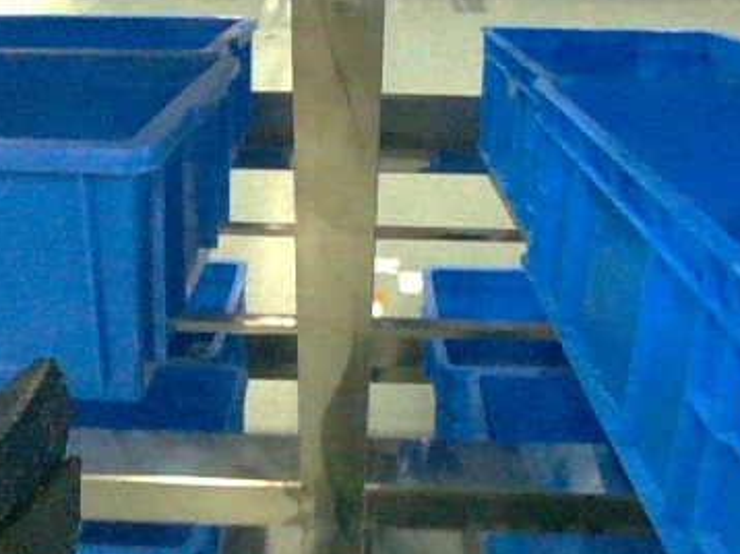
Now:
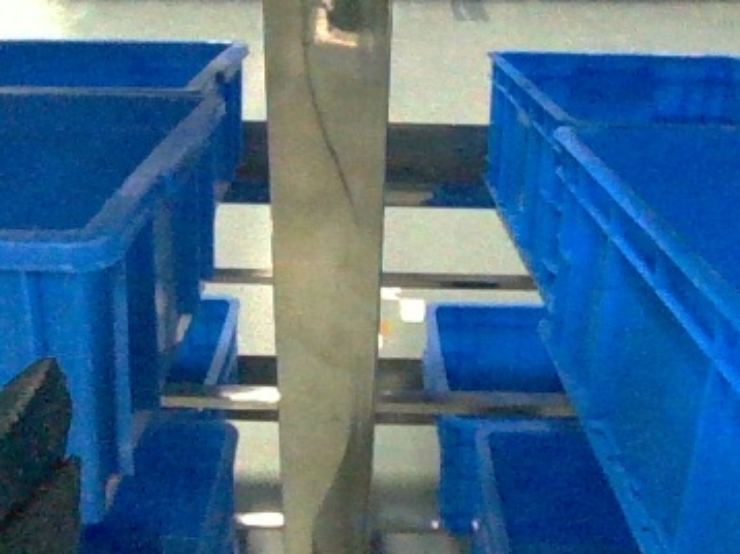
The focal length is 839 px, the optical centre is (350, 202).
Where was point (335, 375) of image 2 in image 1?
[342, 239]
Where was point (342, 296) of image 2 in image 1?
[347, 170]
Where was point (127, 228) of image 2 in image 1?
[165, 145]
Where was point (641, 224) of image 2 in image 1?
[600, 144]
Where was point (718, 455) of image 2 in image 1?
[654, 319]
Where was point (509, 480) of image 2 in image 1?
[498, 418]
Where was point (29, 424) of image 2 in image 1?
on the gripper
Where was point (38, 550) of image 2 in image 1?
on the gripper
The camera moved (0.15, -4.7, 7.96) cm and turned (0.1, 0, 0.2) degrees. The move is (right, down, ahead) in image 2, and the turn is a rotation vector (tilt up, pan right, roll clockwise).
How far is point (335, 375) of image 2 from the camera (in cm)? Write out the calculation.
In image 1: (342, 239)
Lens distortion: small
Without the rotation = (342, 239) rotated by (-0.1, 0, -0.2) degrees = (342, 240)
Parallax in y = 240 - 375 = -135 px
Pixels from centre = 240 - 202 = 38 px
Depth = (focal length * move down - pixels from centre * move ahead) / parallax = (839 * (-4.7) - 38 * 7.96) / (-135) = (-3943.3 - 302.48) / (-135) = -4245.78 / (-135) = 31.5 cm
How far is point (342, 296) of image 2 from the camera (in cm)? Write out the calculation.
In image 1: (347, 170)
Lens distortion: small
Without the rotation = (347, 170) rotated by (-0.1, 0, -0.2) degrees = (347, 171)
Parallax in y = 171 - 296 = -125 px
Pixels from centre = 171 - 202 = -31 px
Depth = (focal length * move down - pixels from centre * move ahead) / parallax = (839 * (-4.7) - (-31) * 7.96) / (-125) = (-3943.3 - (-246.76)) / (-125) = -3696.54 / (-125) = 29.6 cm
